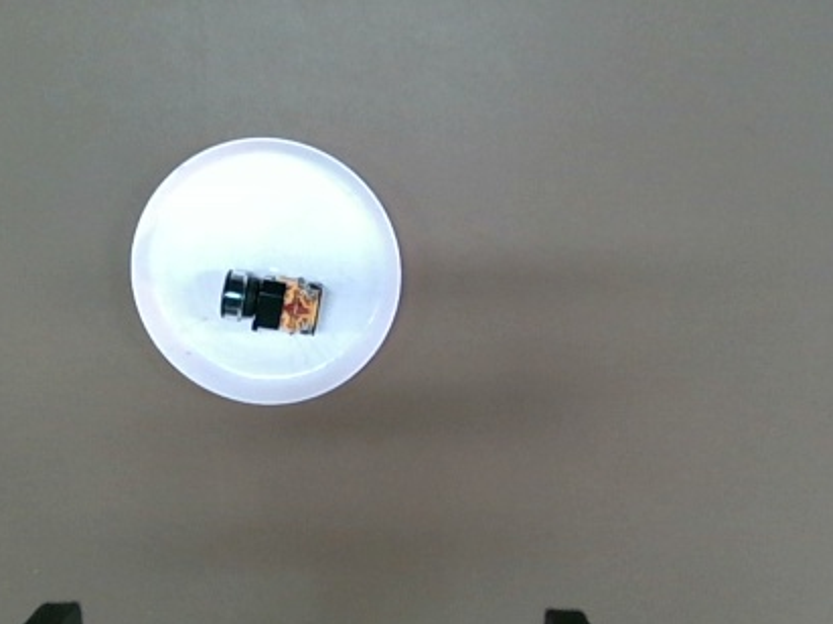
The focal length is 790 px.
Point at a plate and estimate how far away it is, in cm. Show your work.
Pixel: (270, 207)
Edges: (169, 174), (361, 366)
Size in the image = √((361 − 169)² + (366 − 174)²) = 272 px
Real size ≈ 18.5 cm
Distance from the camera = focal length × real size / size in the image = 790 × 18.5 / 272 = 53.7 cm
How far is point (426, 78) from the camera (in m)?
0.526
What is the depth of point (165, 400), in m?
0.579
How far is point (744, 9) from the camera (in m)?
0.517
